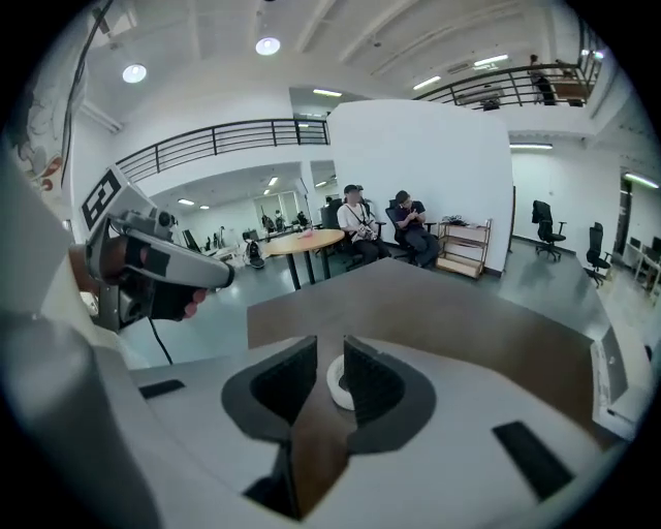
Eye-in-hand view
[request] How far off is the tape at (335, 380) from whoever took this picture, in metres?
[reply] 0.26 meters
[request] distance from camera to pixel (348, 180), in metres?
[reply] 3.68 meters
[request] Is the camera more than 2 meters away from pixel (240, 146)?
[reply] yes
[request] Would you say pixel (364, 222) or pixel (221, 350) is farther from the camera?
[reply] pixel (364, 222)
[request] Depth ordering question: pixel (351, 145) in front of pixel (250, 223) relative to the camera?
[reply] yes
